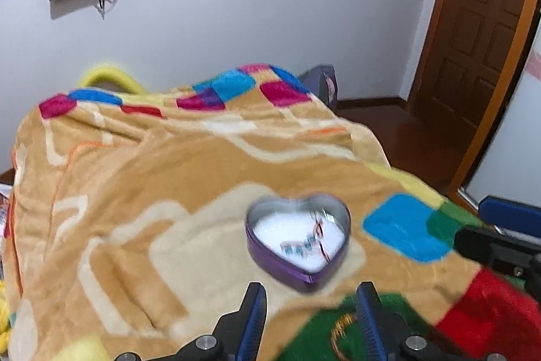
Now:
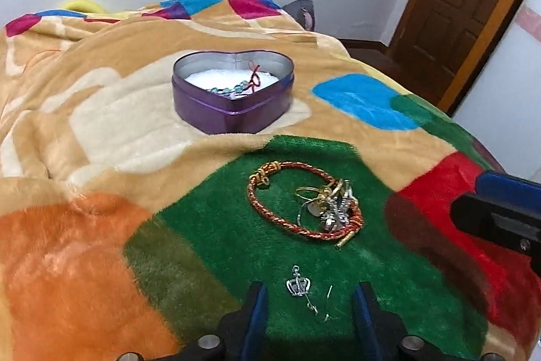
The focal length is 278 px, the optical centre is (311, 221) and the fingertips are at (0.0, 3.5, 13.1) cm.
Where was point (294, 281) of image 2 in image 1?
out of view
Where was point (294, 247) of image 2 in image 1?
out of view
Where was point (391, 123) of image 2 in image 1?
[430, 253]
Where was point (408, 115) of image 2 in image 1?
[442, 238]
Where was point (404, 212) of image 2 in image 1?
[440, 342]
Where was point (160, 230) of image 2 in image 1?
out of view
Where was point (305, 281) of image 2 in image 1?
out of view
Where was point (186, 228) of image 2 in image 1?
out of view
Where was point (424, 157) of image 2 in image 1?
[455, 288]
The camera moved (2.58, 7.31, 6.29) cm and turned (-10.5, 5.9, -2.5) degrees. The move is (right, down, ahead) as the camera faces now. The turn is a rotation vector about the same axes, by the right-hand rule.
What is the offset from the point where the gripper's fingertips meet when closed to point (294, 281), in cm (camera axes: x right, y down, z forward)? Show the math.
Same point in image 1: out of view, so can't triangulate
Depth ≈ 12.4 cm
Right of the camera = (x - centre x) * depth / focal length = (294 - 311) * 12.4 / 278 = -0.8 cm
Down from the camera = (y - centre y) * depth / focal length = (281 - 221) * 12.4 / 278 = 2.7 cm
Offset = (right, down, depth) - fingertips = (-0.8, 2.7, 12.4) - (0.0, 3.5, 13.1) = (-0.8, -0.8, -0.7) cm
Would the fingertips close on that exact spot? yes
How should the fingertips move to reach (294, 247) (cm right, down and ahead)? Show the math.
Same point in image 1: out of view, so can't triangulate
Depth ≈ 13.5 cm
Right of the camera = (x - centre x) * depth / focal length = (294 - 311) * 13.5 / 278 = -0.8 cm
Down from the camera = (y - centre y) * depth / focal length = (247 - 221) * 13.5 / 278 = 1.3 cm
Offset = (right, down, depth) - fingertips = (-0.8, 1.3, 13.5) - (0.0, 3.5, 13.1) = (-0.8, -2.2, 0.4) cm
Would the fingertips close on that exact spot? no
